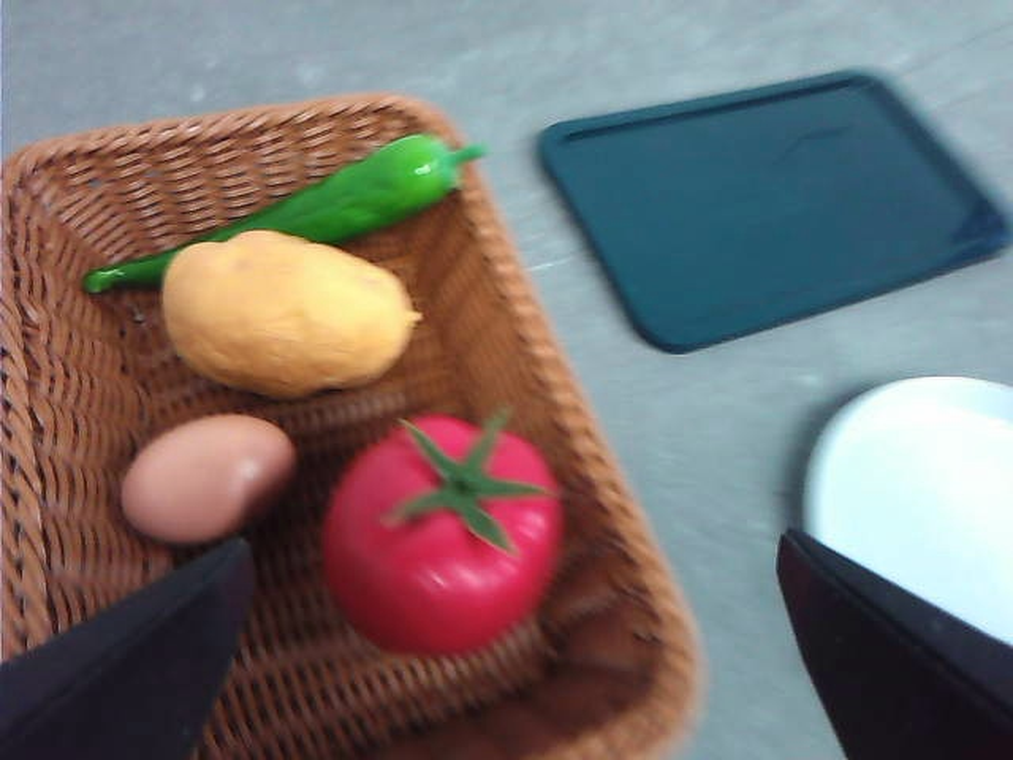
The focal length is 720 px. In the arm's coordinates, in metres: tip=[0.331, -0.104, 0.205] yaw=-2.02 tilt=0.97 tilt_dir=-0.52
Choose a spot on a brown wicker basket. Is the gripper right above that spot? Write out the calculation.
Brown wicker basket: at (79, 364)
Going straight down, the gripper lands at: (481, 719)
Gap right in the image ≈ -0.158 m
Gap up in the image ≈ 0.118 m
Image right, in the arm's axes = (cos(yaw), sin(yaw)) = (cos(-2.02), sin(-2.02)) = (-0.434, -0.901)
Image up, in the arm's axes = (-sin(yaw), cos(yaw)) = (0.901, -0.434)
Move = gap right * image right + gap up * image up = -0.158 * (-0.434, -0.901) + 0.118 * (0.901, -0.434) = (0.175, 0.091) m
New position = tip + move = (0.331, -0.104) + (0.175, 0.091) = (0.506, -0.013) m
Length of the move = sqrt(0.175^2 + 0.091^2) = 0.197 m
Lined up (within 0.02 m)? 0.197 >= 0.02, so no
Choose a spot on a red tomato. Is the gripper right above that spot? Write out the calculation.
Red tomato: at (445, 537)
Going straight down, the gripper lands at: (481, 719)
Gap right in the image ≈ -0.015 m
Gap up in the image ≈ 0.040 m
Image right, in the arm's axes = (cos(yaw), sin(yaw)) = (cos(-2.02), sin(-2.02)) = (-0.434, -0.901)
Image up, in the arm's axes = (-sin(yaw), cos(yaw)) = (0.901, -0.434)
Move = gap right * image right + gap up * image up = -0.015 * (-0.434, -0.901) + 0.040 * (0.901, -0.434) = (0.043, -0.004) m
New position = tip + move = (0.331, -0.104) + (0.043, -0.004) = (0.374, -0.108) m
Length of the move = sqrt(0.043^2 + (-0.004)^2) = 0.043 m
Lined up (within 0.02 m)? 0.043 >= 0.02, so no
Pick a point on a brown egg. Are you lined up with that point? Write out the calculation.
Brown egg: at (208, 477)
Going straight down, the gripper lands at: (481, 719)
Gap right in the image ≈ -0.099 m
Gap up in the image ≈ 0.071 m
Image right, in the arm's axes = (cos(yaw), sin(yaw)) = (cos(-2.02), sin(-2.02)) = (-0.434, -0.901)
Image up, in the arm's axes = (-sin(yaw), cos(yaw)) = (0.901, -0.434)
Move = gap right * image right + gap up * image up = -0.099 * (-0.434, -0.901) + 0.071 * (0.901, -0.434) = (0.107, 0.058) m
New position = tip + move = (0.331, -0.104) + (0.107, 0.058) = (0.438, -0.046) m
Length of the move = sqrt(0.107^2 + 0.058^2) = 0.122 m
Lined up (within 0.02 m)? 0.122 >= 0.02, so no
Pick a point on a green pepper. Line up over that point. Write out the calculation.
Green pepper: at (318, 208)
Going straight down, the gripper lands at: (481, 719)
Gap right in the image ≈ -0.077 m
Gap up in the image ≈ 0.197 m
Image right, in the arm's axes = (cos(yaw), sin(yaw)) = (cos(-2.02), sin(-2.02)) = (-0.434, -0.901)
Image up, in the arm's axes = (-sin(yaw), cos(yaw)) = (0.901, -0.434)
Move = gap right * image right + gap up * image up = -0.077 * (-0.434, -0.901) + 0.197 * (0.901, -0.434) = (0.211, -0.016) m
New position = tip + move = (0.331, -0.104) + (0.211, -0.016) = (0.542, -0.120) m
Length of the move = sqrt(0.211^2 + (-0.016)^2) = 0.212 m
Lined up before moving (within 0.02 m)? 0.212 >= 0.02, so no
